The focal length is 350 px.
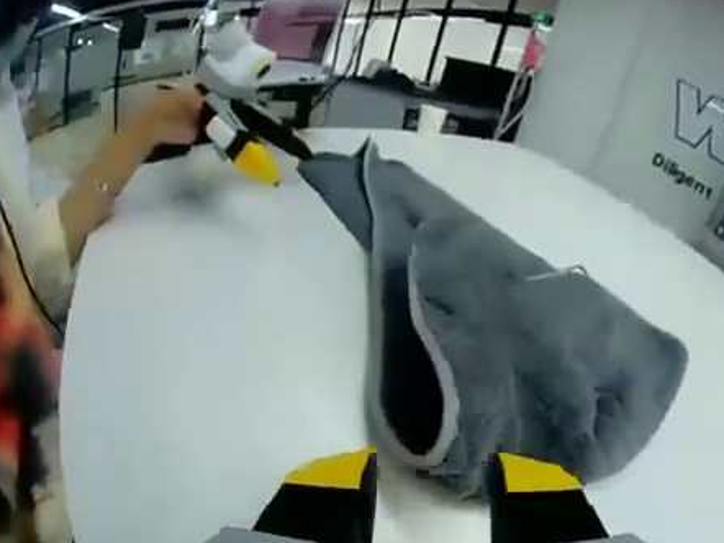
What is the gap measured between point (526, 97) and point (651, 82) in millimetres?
1038

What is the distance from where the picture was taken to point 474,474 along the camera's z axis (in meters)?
0.14

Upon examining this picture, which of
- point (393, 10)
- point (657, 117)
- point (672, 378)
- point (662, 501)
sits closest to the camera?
point (662, 501)

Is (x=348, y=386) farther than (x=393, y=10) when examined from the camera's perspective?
No

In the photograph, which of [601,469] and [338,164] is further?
[338,164]

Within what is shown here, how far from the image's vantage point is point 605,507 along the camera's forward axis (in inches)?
5.16

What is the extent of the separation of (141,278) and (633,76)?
9.592 feet

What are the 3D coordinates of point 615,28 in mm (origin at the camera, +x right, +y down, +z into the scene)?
(1750, -1917, 1595)

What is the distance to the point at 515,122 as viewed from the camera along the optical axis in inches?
98.69

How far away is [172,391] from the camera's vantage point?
0.583 ft

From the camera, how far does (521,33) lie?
9.251ft

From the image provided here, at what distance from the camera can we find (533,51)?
6.785ft

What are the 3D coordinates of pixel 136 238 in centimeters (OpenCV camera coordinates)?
(-23.7, -3.8, 30.5)

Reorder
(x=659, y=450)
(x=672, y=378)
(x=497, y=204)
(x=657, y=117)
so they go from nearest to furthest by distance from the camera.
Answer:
1. (x=659, y=450)
2. (x=672, y=378)
3. (x=497, y=204)
4. (x=657, y=117)

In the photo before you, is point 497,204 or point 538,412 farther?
point 497,204

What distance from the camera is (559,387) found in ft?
0.60

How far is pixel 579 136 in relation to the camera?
215.7 cm

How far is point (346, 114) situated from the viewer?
254.4 cm

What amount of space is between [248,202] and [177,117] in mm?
140

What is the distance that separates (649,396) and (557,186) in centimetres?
65.8

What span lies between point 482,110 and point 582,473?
9.476ft

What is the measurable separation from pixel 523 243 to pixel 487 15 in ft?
13.84

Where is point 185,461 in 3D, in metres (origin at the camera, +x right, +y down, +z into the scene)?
(-0.096, 0.094, 0.144)
